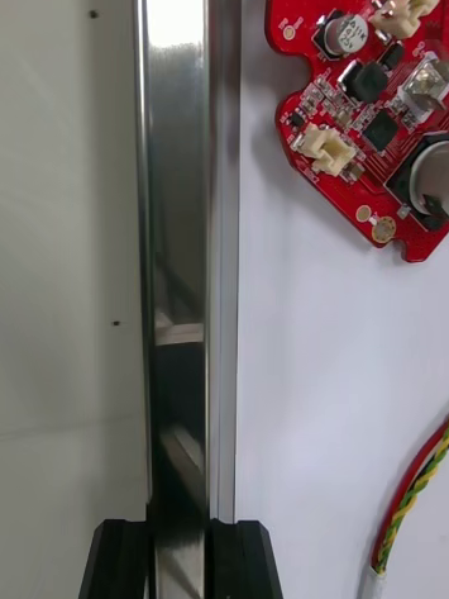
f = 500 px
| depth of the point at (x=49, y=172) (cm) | 11 |
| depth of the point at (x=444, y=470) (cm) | 16 |
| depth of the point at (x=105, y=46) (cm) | 11 |
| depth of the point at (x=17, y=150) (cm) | 11 |
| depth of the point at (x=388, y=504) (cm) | 16 |
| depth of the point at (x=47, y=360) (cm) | 12 |
